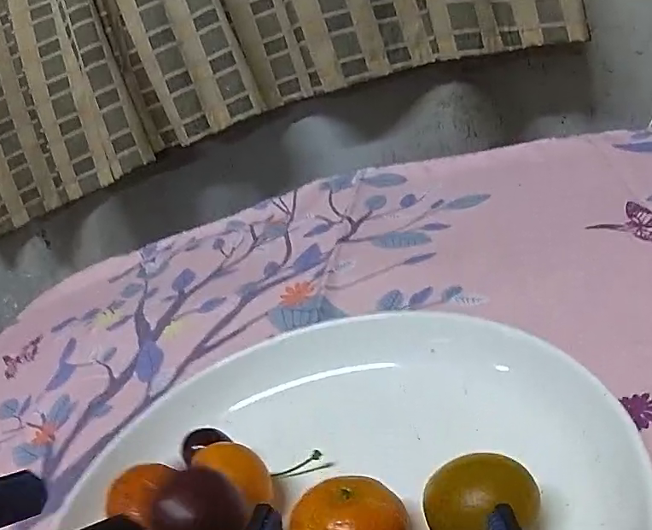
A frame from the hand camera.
The z-distance from the camera to the point at (293, 459) is 0.234 metres.
In this image, the depth of the point at (458, 201) is roughly 0.459 metres.
Ranking the point at (236, 517) and the point at (152, 326) by depth, the farther comes out as the point at (152, 326).
The z-distance from the camera to the point at (589, 358) is 0.229 metres.
From the point at (293, 459) to the point at (236, 517) it is 0.070 metres.
The distance of the point at (458, 201) from the point at (589, 358) is about 0.251 metres.
Looking through the camera, the point at (374, 485) is about 0.170 metres away.
Straight-line distance, the point at (268, 513) to the point at (374, 485): 0.074 metres.
